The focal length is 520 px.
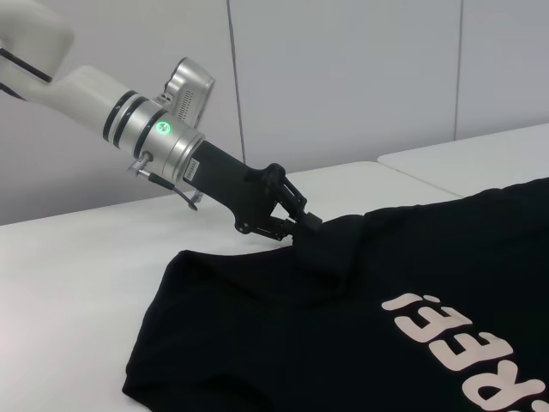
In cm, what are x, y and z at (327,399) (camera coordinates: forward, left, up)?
(34.2, -3.1, -12.6)

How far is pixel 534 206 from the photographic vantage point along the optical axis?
0.619 meters

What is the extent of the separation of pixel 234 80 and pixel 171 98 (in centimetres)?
24.0

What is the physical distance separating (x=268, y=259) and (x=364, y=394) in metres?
0.208

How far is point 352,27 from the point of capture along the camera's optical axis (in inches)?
32.19

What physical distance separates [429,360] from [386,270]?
134mm

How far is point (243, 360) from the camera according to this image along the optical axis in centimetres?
38.5

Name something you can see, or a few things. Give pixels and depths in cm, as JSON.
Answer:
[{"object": "pale wall", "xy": [343, 77], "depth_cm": 84.1}, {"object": "black shirt", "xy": [330, 252], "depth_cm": 52.1}]

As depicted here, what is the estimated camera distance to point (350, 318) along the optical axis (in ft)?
1.406

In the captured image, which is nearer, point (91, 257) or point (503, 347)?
point (503, 347)

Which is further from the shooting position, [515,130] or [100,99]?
[515,130]

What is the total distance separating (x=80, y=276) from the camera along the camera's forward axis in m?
0.542

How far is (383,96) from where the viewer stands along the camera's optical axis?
0.876 meters

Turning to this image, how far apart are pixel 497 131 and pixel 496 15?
0.207 metres

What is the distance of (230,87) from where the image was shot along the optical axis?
0.789 m

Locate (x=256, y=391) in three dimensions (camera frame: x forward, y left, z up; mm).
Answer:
(352, 16, -124)

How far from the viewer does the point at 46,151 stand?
742 mm

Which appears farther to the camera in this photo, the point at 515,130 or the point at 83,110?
the point at 515,130
